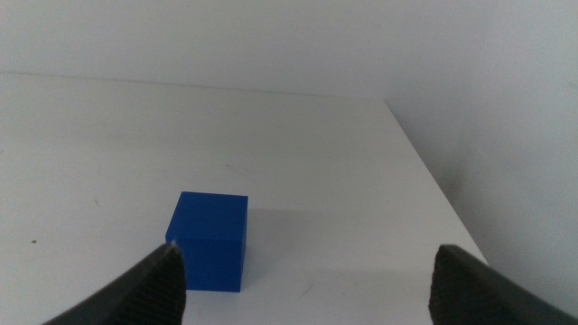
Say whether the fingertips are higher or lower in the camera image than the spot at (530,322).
Higher
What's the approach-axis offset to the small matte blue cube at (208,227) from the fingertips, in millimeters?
Approximately 143 millimeters
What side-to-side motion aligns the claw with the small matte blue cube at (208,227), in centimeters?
Left: 6.0 centimeters
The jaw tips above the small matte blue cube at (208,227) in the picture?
No
